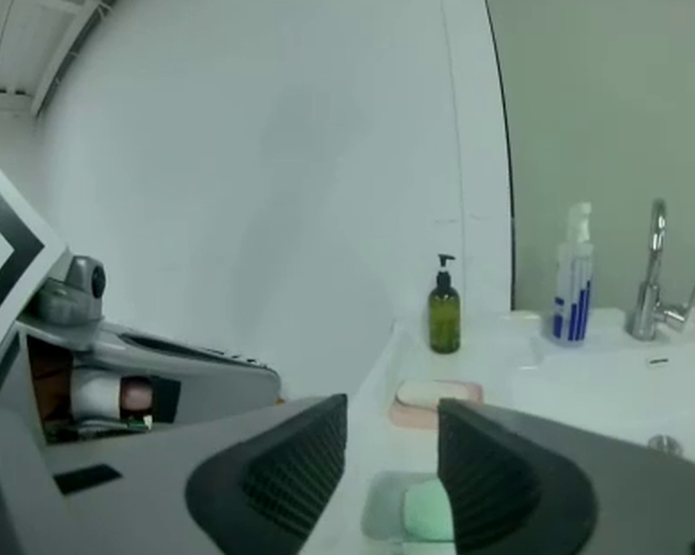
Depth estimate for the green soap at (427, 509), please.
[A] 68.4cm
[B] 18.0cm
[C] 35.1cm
B
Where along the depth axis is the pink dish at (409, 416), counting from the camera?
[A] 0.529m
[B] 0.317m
B
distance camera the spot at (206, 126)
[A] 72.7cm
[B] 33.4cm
A
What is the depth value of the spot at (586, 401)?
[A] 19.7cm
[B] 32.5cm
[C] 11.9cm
B
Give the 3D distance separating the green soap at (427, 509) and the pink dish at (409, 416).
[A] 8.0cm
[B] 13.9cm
B
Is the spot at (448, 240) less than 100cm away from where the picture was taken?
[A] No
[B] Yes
B
